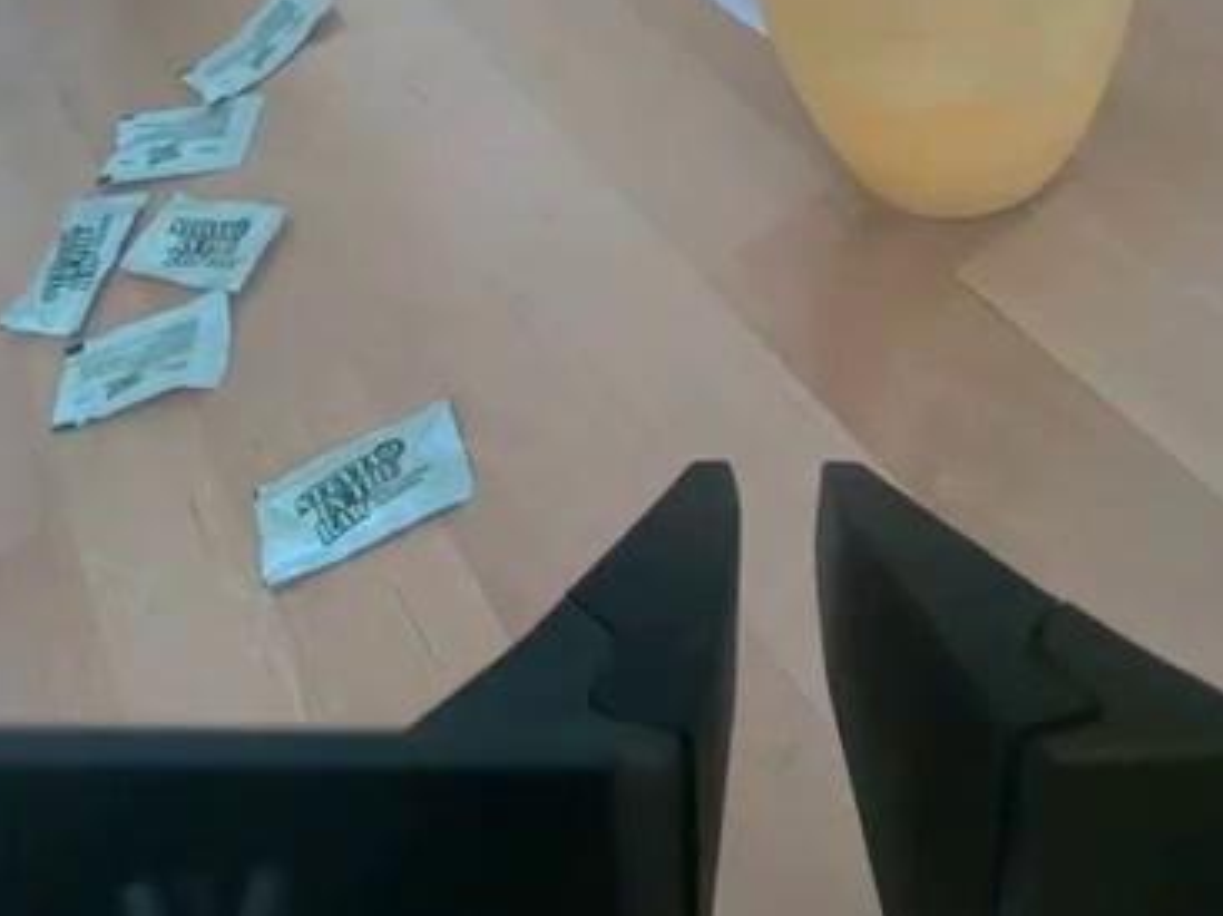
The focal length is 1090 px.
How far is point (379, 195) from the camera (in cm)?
35.1
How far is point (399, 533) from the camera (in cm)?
27.9
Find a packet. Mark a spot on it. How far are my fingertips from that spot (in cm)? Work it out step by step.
Where the fingertips would meet: at (778, 547), depth ≈ 10.9 cm
Packet: at (389, 479), depth ≈ 28.9 cm
Ahead = object depth - fingertip depth = 28.9 - 10.9 = 18.0 cm
Right of the fingertips ≈ -8.5 cm
Down from the fingertips ≈ 1.3 cm
Total distance = √(ahead² + right² + down²) = √(18.0² + (-8.5)² + 1.3²) = 19.9 cm
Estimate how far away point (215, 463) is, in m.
0.310
